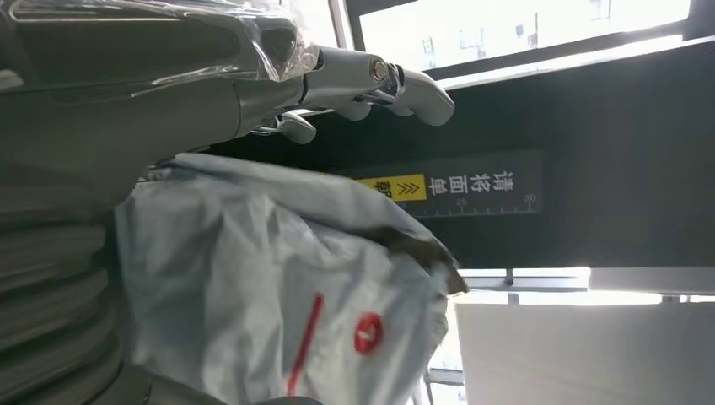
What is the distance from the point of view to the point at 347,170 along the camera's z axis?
0.301 m
